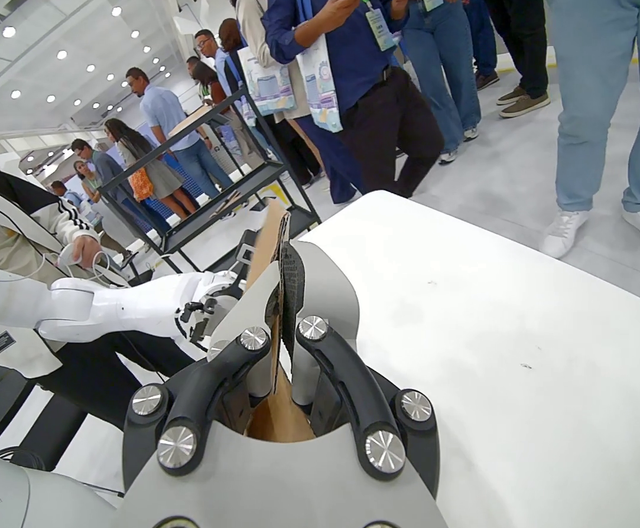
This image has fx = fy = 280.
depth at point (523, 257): 423 millimetres
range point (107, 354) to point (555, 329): 960 millimetres
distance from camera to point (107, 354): 728 millimetres
